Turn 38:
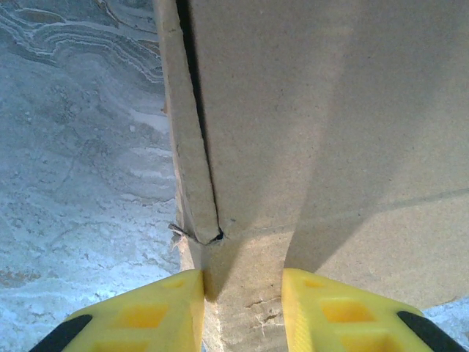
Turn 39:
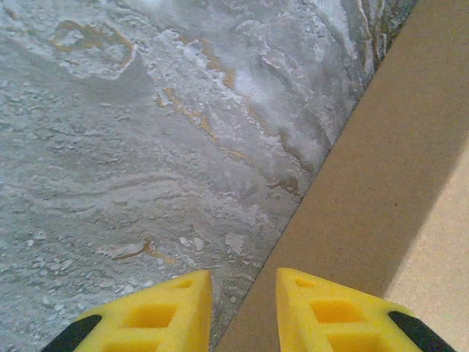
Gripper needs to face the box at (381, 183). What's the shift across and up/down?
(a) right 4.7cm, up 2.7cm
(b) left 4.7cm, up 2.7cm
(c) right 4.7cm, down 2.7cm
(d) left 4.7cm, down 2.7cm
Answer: a
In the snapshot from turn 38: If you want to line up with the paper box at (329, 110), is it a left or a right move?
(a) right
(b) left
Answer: a
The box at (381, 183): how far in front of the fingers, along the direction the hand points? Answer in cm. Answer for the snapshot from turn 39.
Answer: 1.9cm
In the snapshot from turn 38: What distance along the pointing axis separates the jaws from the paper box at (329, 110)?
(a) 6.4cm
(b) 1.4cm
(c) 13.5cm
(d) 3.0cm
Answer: b
